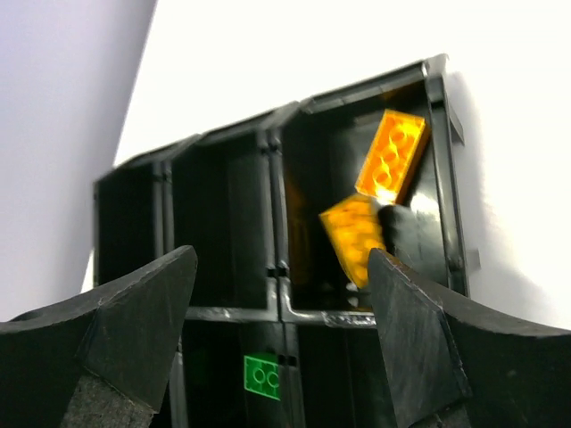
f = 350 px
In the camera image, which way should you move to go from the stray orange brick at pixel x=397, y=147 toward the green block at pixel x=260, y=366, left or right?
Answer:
Left
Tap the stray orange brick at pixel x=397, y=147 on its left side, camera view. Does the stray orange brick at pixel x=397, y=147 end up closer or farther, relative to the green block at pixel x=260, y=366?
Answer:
Farther
